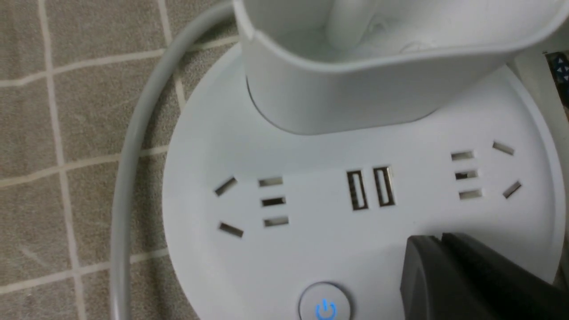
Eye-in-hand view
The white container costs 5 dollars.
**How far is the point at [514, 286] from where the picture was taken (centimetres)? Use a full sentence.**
Looking through the camera, the point at [514, 286] is about 9.1 centimetres away.

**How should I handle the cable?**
Move it gently, without yanking or sharply bending it.

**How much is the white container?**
The white container costs 5 dollars.

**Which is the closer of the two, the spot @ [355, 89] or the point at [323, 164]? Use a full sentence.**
Weighing the spot @ [355, 89] against the point at [323, 164] for camera distance, the nearer is the spot @ [355, 89].

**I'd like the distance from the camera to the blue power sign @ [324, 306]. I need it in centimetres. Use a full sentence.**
As far as I can tell, the blue power sign @ [324, 306] is 12.3 centimetres from the camera.

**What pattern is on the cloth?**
Checkered

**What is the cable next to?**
The cable is next to the round white power strip.

